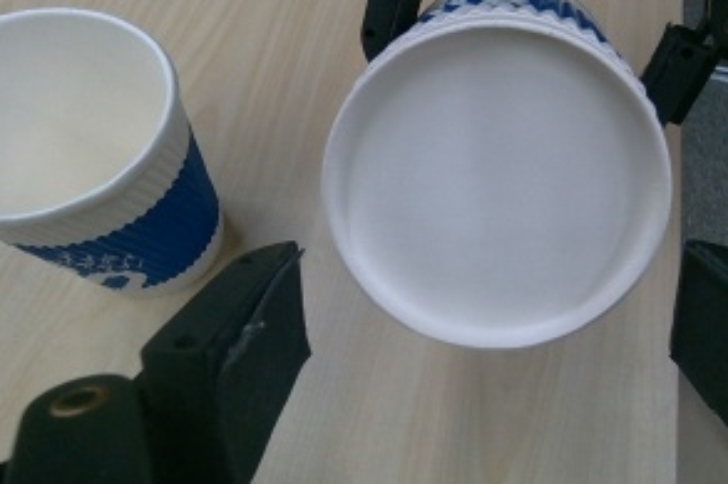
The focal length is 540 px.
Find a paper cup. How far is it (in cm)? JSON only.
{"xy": [58, 162], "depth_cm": 20.9}
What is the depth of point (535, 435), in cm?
21.5
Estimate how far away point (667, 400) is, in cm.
22.4
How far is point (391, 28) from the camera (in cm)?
15.1
